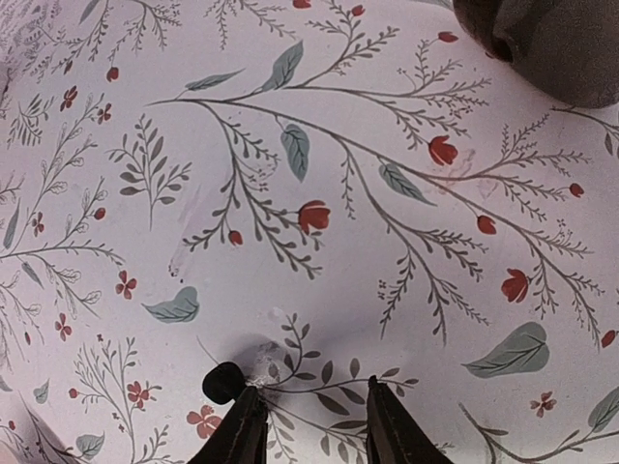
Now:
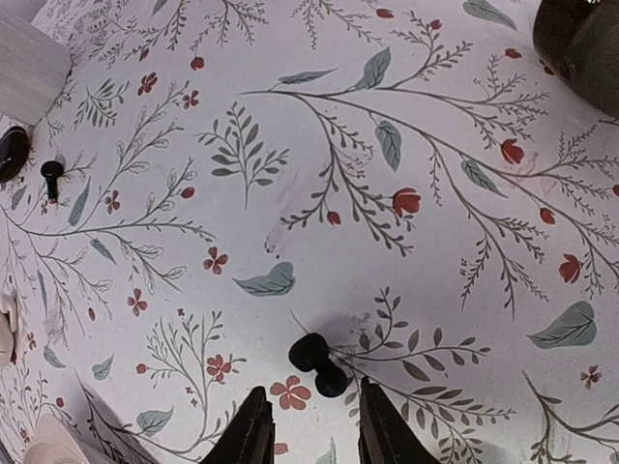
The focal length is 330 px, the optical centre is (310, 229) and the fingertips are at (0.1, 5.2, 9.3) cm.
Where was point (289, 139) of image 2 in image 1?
[192, 152]
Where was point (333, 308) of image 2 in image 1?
[238, 336]
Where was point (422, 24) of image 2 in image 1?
[342, 11]
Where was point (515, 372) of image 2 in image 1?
[450, 404]
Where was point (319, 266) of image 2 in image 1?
[222, 290]
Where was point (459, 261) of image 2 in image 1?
[377, 283]
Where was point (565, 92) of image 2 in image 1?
[510, 77]
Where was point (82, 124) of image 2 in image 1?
[14, 142]
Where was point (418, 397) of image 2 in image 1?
[338, 431]
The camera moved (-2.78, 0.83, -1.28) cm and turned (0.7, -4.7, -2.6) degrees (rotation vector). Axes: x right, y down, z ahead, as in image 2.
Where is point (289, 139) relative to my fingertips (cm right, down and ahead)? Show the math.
In image 1: (192, 152)
Lens distortion: too large to triangulate
Depth ≈ 14.7 cm
Right of the camera = (x - centre x) · depth / focal length = (289 - 310) · 14.7 / 330 = -0.9 cm
Down from the camera = (y - centre y) · depth / focal length = (139 - 229) · 14.7 / 330 = -4.0 cm
From the fingertips = (right, down, depth) - fingertips = (-0.9, -4.0, 14.7) - (0.1, 5.2, 9.3) = (-1.0, -9.2, 5.4) cm
Is that point where the fingertips would close? no
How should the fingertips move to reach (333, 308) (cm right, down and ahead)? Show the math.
In image 1: (238, 336)
Lens distortion: small
Corrected for the turn = (238, 336) rotated by (-0.7, 4.7, 2.6) degrees = (261, 336)
Parallax in x = 261 - 333 = -72 px
Pixels from centre = 261 - 310 = -49 px
Depth = (focal length · move right - pixels from centre · move ahead) / parallax = (330 · (-2.78) - (-49) · (-1.28)) / (-72) = (-917.4 - 62.72) / (-72) = -980.12 / (-72) = 13.6 cm
Right of the camera = (x - centre x) · depth / focal length = (333 - 310) · 13.6 / 330 = 0.9 cm
Down from the camera = (y - centre y) · depth / focal length = (308 - 229) · 13.6 / 330 = 3.3 cm
From the fingertips = (right, down, depth) - fingertips = (0.9, 3.3, 13.6) - (0.1, 5.2, 9.3) = (0.8, -1.9, 4.3) cm
Is that point where the fingertips would close? no
